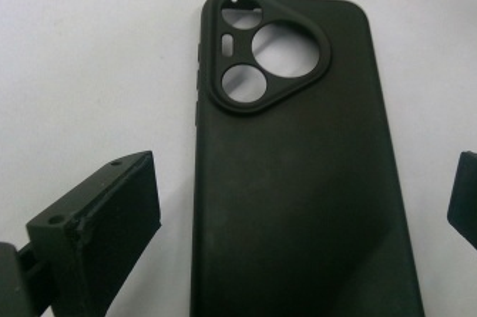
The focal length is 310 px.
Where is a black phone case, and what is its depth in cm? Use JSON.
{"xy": [305, 266], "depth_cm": 10.5}
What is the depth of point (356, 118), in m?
0.125
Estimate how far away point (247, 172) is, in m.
0.113
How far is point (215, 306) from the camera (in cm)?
9.8
